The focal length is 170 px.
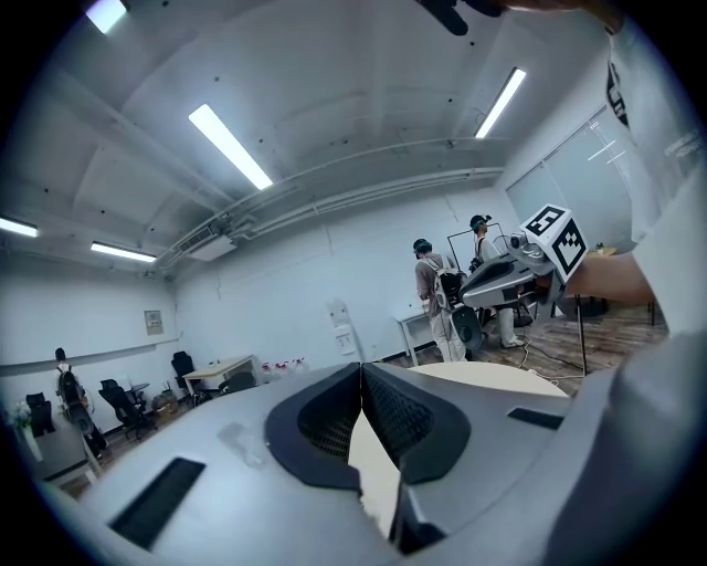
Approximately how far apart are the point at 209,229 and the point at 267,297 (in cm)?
155.0

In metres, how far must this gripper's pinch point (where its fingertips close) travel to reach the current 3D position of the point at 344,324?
2.570

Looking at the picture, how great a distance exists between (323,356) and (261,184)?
2.731m

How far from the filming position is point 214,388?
2198 millimetres

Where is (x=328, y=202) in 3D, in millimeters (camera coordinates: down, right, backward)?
(-1248, -429, -2419)

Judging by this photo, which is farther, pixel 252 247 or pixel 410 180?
pixel 252 247

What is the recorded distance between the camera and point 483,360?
1.653 metres

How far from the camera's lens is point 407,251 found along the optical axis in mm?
2864

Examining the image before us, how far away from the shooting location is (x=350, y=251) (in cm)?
289.4

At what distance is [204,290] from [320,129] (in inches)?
151.16

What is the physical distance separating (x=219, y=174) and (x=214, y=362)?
3.111 m

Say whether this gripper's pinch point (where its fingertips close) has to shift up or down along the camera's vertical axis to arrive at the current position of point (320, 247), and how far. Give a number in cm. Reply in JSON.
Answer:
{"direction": "up", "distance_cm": 70.5}

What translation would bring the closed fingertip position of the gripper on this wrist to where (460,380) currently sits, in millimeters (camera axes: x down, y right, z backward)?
(367, 438, -481)

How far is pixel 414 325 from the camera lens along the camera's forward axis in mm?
2806

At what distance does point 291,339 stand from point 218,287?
1974 mm

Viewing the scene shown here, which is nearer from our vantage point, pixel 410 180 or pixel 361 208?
pixel 410 180

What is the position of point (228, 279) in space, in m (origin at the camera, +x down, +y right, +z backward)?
(-0.086, -2.625, -2.929)

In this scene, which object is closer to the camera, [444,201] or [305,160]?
[305,160]

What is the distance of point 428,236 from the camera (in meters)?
2.869

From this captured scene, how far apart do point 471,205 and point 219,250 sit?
5.052 m

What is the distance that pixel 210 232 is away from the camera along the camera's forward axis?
2134mm

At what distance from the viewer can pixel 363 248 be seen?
2.893m

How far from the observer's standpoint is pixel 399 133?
7.597 ft

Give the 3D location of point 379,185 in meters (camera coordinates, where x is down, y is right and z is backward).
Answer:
(-1.548, 0.363, -2.395)

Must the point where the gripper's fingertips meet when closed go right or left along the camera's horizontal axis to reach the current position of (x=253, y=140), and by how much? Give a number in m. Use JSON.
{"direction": "left", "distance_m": 1.405}
